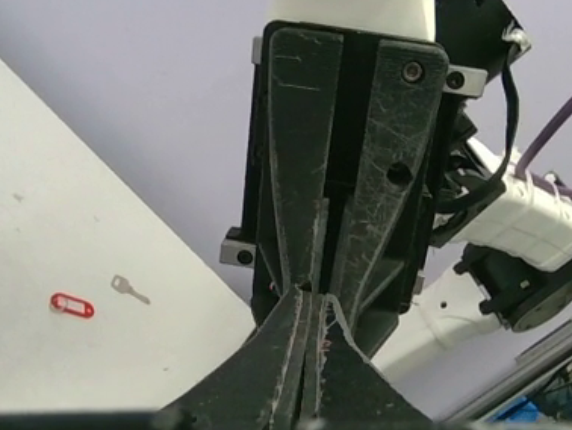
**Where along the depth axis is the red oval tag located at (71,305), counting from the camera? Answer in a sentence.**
The red oval tag located at (71,305) sits 65.6 cm from the camera.

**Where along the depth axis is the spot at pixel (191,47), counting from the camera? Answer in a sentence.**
The spot at pixel (191,47) sits 84.5 cm from the camera.

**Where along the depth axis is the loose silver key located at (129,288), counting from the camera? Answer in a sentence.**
The loose silver key located at (129,288) sits 73.6 cm from the camera.

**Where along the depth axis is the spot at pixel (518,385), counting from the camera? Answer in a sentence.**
The spot at pixel (518,385) sits 80.8 cm from the camera.

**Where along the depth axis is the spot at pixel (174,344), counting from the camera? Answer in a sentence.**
The spot at pixel (174,344) sits 72.5 cm from the camera.

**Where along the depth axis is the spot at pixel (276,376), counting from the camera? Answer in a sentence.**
The spot at pixel (276,376) sits 9.1 cm from the camera.

